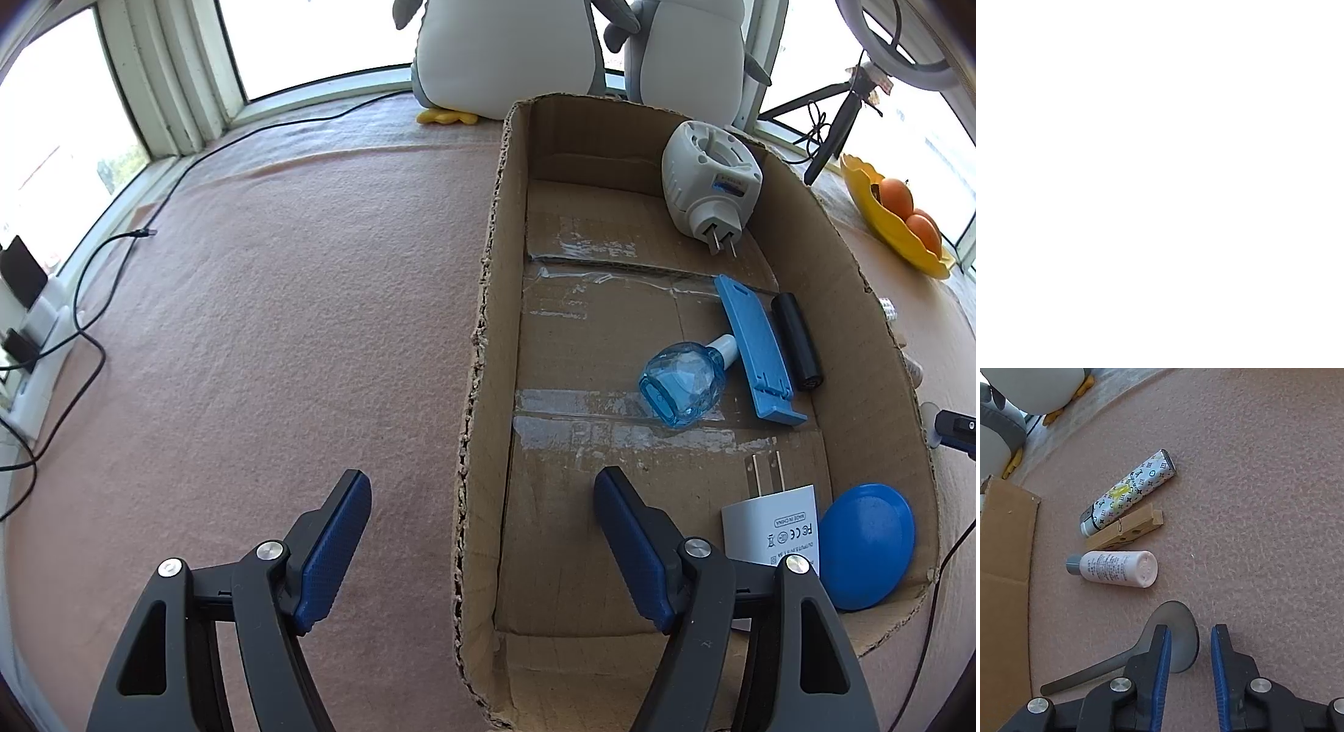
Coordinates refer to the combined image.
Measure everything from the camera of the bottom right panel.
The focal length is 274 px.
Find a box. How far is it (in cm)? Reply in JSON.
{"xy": [1001, 565], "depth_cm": 19.7}
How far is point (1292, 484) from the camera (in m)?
0.126
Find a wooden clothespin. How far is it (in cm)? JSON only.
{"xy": [1125, 532], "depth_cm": 15.9}
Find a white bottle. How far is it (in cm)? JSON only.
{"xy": [1116, 569], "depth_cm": 14.3}
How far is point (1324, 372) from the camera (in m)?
0.129
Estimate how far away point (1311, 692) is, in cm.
9.9
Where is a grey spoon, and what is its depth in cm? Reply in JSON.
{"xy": [1179, 640], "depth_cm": 12.5}
